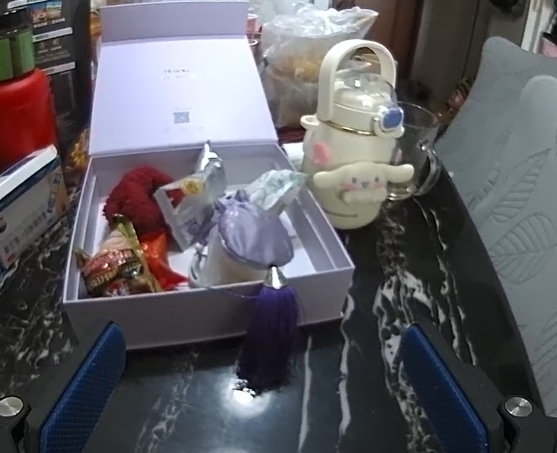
How far into the scene is pixel x=55, y=136, counting from the camera, in cm? Roughly is fine.
~42cm
how far away is pixel x=175, y=153 from the camera in this shot
I need it in cm. Roughly is fine.
~43cm
How far from the camera would you say pixel x=199, y=247 is, in cm? Roughly is fine.
~36cm
depth of pixel x=122, y=409
I need it in cm. Roughly is fine.
~24cm
pixel x=324, y=451 further than 10cm from cam
yes
Tell me the distance from the camera to pixel x=43, y=176. I need it in cm. Roughly is fine.
~36cm
What's the z-distance of pixel x=282, y=144 from the camera, in cm? Roughly is fine.
~53cm
